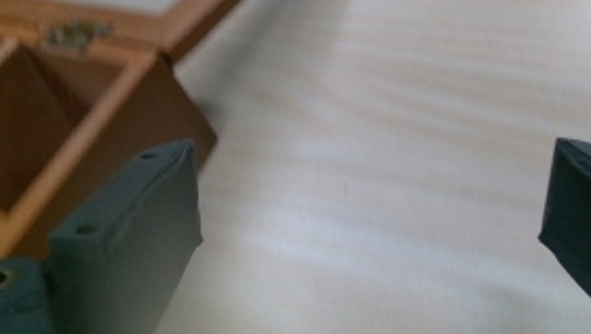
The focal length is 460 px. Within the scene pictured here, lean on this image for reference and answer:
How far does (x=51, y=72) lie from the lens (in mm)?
177

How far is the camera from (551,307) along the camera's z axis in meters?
0.13

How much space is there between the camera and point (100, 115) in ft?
0.45

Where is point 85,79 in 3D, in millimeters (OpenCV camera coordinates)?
(-76, -32, 171)

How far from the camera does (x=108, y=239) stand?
0.224 ft

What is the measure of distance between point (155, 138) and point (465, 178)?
106 millimetres

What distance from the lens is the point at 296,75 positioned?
201 mm

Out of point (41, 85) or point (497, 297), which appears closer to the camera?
point (497, 297)

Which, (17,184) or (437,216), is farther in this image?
(17,184)

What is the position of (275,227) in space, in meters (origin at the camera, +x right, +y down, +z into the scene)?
(-0.007, 0.021, 0.166)

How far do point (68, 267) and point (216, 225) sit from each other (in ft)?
0.35

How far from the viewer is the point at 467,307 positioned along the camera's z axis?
13.5 cm

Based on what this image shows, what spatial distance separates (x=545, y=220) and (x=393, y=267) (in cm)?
6.2

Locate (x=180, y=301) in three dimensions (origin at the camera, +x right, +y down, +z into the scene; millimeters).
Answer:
(-38, 45, 162)

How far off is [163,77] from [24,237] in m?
0.06

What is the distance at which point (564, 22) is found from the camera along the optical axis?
0.18 meters

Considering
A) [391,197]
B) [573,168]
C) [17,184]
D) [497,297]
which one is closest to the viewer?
[573,168]

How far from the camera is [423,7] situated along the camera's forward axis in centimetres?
20.1

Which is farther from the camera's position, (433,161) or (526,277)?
(433,161)

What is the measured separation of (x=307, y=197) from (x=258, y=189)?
0.78 inches

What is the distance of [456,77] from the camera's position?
17.7 cm

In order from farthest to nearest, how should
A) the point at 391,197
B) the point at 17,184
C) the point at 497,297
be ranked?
the point at 17,184
the point at 391,197
the point at 497,297

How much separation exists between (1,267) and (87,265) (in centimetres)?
1.1
